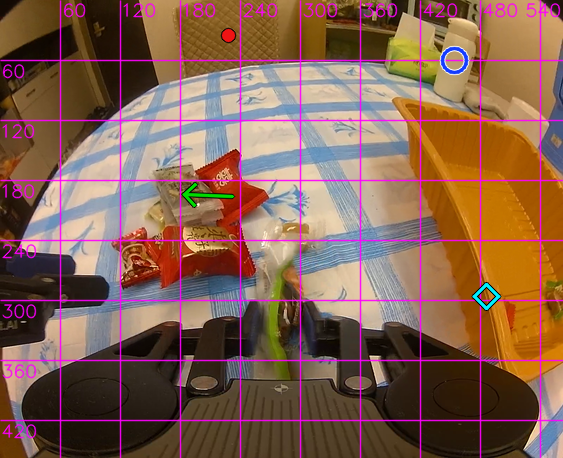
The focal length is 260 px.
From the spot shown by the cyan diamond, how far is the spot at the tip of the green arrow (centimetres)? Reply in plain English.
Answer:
Roughly 22.0 cm in a straight line.
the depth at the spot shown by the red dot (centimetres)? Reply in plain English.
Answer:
82.7 cm from the camera.
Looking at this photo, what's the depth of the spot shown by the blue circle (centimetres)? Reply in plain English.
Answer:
33.0 cm from the camera.
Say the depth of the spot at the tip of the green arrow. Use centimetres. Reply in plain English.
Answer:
Estimated at 20.2 cm.
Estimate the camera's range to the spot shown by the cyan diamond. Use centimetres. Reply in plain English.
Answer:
It's 10.5 cm away.
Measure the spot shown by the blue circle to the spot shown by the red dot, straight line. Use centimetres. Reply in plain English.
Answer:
Around 89.7 cm, point to point.
